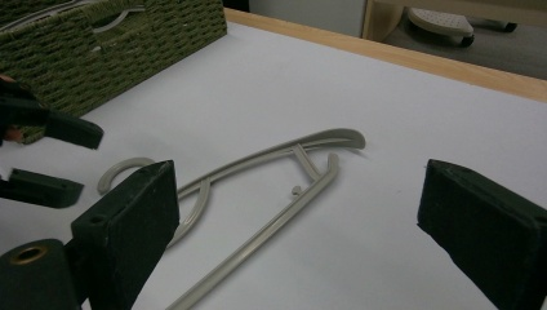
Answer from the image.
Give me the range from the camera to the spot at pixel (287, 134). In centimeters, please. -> About 33.2 cm
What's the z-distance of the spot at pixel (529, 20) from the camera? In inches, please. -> About 41.6 in
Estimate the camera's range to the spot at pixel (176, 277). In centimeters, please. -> About 22.7 cm
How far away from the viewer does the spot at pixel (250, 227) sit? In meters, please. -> About 0.253 m
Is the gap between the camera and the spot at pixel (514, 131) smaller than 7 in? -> Nope
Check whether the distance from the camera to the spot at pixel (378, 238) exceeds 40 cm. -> Nope
